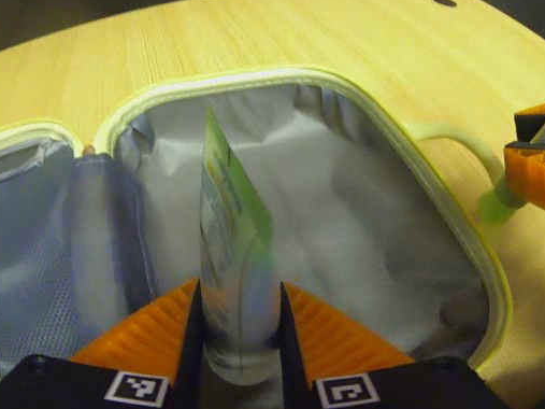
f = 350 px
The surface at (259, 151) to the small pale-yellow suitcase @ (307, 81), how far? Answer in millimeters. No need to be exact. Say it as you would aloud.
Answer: thirty-two millimetres
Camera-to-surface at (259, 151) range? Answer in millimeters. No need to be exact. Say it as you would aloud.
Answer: one hundred sixteen millimetres
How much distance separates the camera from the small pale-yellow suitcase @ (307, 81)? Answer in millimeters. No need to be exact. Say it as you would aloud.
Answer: one hundred three millimetres
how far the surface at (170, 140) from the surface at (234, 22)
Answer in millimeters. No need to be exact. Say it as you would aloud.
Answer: one hundred sixteen millimetres
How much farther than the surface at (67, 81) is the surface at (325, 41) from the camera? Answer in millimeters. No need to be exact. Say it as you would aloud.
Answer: twenty-seven millimetres
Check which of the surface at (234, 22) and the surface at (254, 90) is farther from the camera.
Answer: the surface at (234, 22)
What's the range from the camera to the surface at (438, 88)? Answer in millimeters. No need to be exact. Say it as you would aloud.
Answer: one hundred forty-seven millimetres
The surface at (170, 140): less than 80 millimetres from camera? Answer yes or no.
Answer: no
